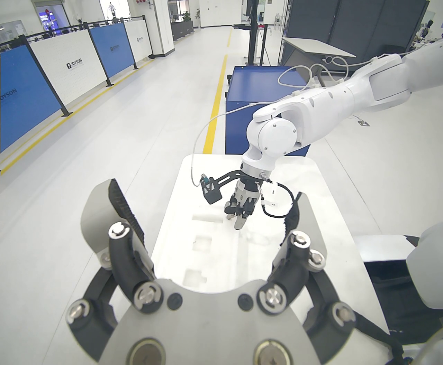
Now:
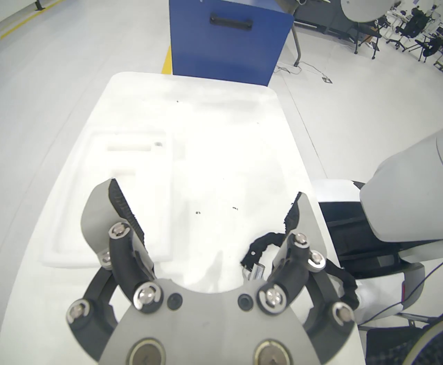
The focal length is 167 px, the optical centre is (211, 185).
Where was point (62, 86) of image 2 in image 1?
[130, 150]
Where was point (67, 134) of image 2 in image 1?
[134, 190]
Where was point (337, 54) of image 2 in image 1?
hidden
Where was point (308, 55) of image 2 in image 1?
hidden
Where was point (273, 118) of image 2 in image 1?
[315, 187]
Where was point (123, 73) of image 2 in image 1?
[190, 156]
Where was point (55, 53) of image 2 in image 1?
[124, 122]
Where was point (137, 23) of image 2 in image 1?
[185, 95]
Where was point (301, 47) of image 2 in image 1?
hidden
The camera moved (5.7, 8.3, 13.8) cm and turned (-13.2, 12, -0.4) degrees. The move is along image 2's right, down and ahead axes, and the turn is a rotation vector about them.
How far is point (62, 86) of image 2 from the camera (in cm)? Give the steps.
Same point in image 1: (130, 150)
Lens distortion: too large to triangulate
Depth by eye: about 139.3 cm
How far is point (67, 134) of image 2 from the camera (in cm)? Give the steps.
Same point in image 1: (134, 190)
Lens distortion: too large to triangulate
Depth by eye: about 115.4 cm
